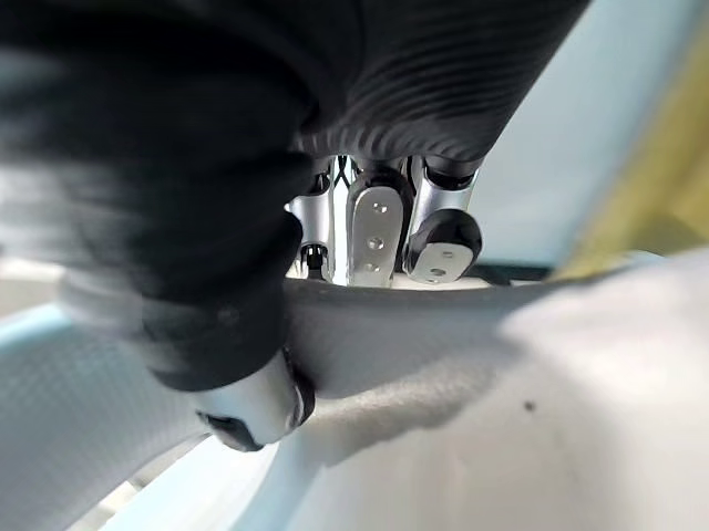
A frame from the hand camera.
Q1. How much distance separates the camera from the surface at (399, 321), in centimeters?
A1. Somewhere near 11 cm.

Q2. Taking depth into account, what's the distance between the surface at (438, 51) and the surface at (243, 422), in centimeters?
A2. Roughly 8 cm in a straight line.

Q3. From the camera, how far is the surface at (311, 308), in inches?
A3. Looks like 4 in.

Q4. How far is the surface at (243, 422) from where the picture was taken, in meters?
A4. 0.07 m or so.

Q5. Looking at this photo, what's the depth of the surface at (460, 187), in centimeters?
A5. It's 11 cm away.

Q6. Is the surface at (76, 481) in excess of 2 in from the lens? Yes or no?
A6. yes

